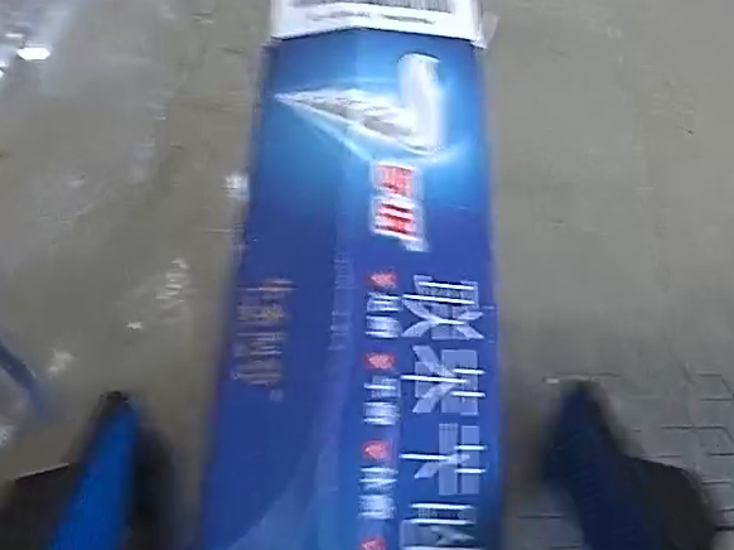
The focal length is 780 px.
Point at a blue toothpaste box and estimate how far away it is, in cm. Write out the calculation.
Position in the image: (360, 384)
Endpoints: (211, 409), (501, 421)
Span in the image = √((501 − 211)² + (421 − 409)²) = 290 px
Physical span ≈ 3.9 cm
Depth = focal length × physical span ÷ span in the image = 780 × 3.9 ÷ 290 = 10.5 cm
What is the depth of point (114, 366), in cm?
13.1
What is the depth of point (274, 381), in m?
0.101
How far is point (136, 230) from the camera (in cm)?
14.7
